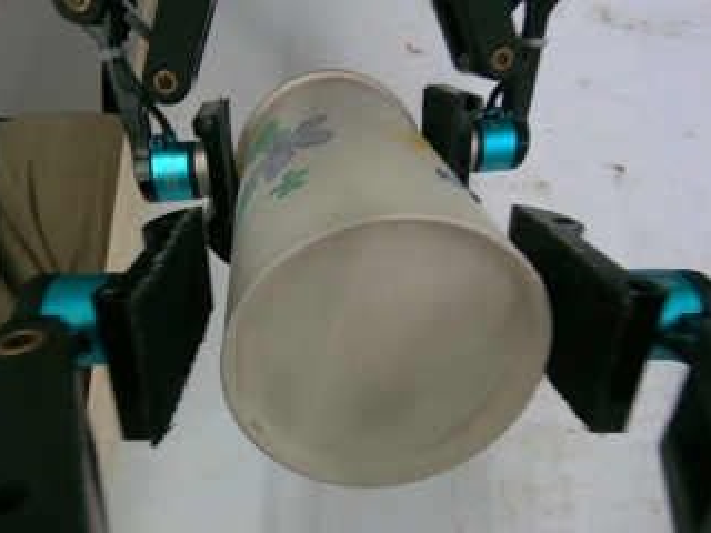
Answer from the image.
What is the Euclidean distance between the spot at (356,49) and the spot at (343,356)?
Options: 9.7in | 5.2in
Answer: 9.7in
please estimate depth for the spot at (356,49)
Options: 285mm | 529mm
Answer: 285mm
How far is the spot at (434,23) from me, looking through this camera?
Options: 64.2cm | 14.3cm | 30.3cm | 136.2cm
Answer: 30.3cm
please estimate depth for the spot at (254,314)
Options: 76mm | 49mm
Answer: 76mm
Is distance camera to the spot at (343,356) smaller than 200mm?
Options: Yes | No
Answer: Yes
